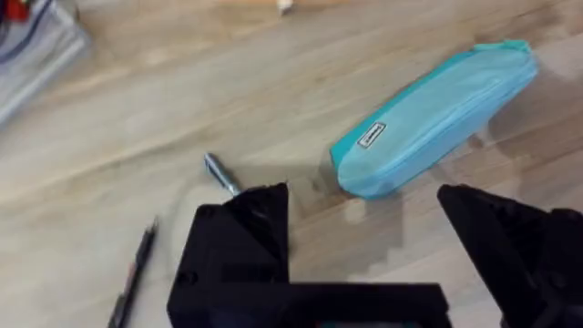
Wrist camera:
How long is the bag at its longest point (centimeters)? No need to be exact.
25 centimetres
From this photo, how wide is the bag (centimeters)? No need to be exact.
8 centimetres
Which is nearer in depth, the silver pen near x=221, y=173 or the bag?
the bag
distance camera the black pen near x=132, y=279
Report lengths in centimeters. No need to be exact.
36 centimetres
